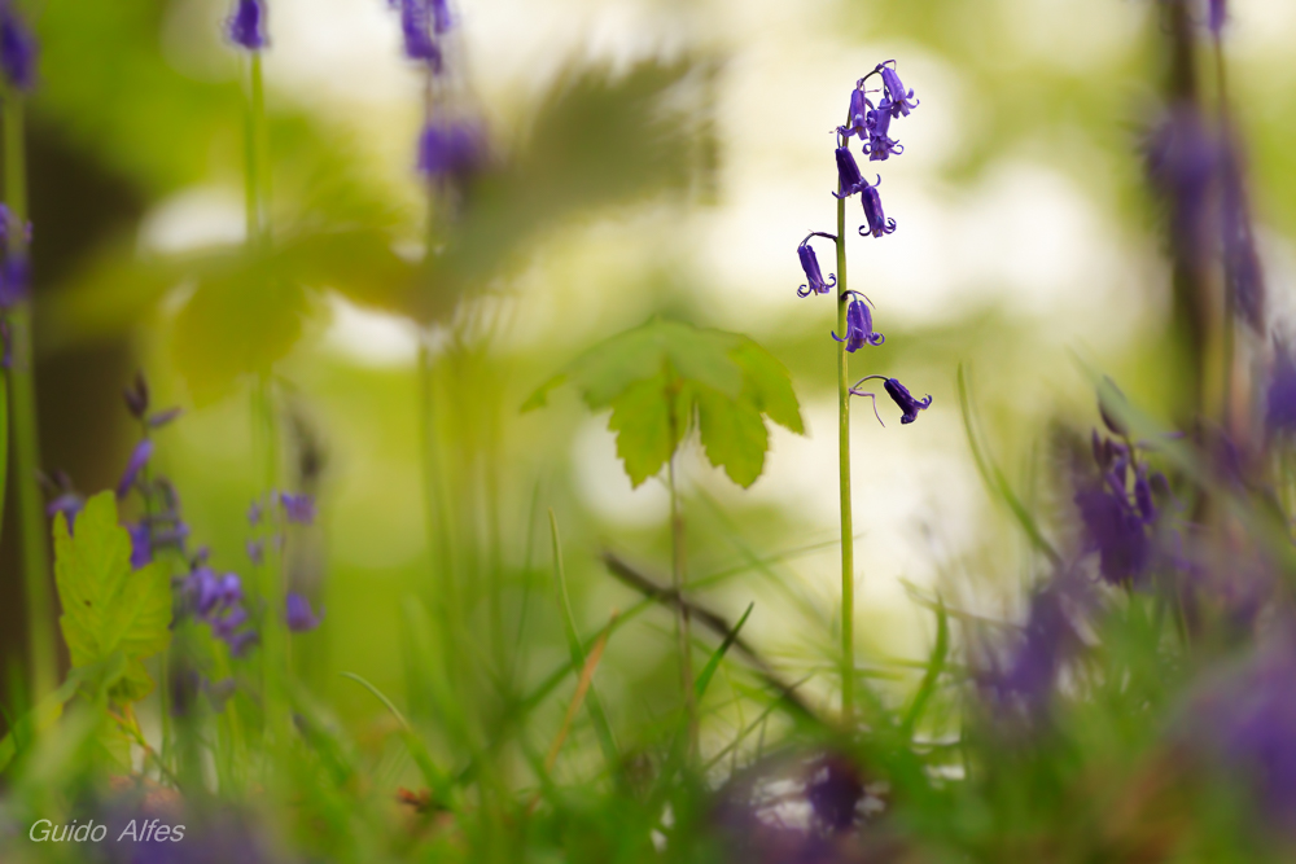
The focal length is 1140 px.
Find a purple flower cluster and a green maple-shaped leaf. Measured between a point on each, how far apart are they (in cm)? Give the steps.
Purple flower cluster: at (875, 220), depth ≈ 41.2 cm
Green maple-shaped leaf: at (683, 397), depth ≈ 42.6 cm
Difference across the image ≈ 9.3 cm
Depth difference = 42.6 - 41.2 = 1.4 cm
Straight-line distance = sqrt(difference across the image^2 + depth difference^2) = sqrt(9.3^2 + 1.4^2) = 9.4 cm
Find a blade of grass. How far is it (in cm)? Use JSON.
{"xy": [578, 649], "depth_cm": 39.8}
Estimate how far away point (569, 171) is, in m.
0.324
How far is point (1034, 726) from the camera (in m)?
0.339
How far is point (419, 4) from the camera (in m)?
0.457
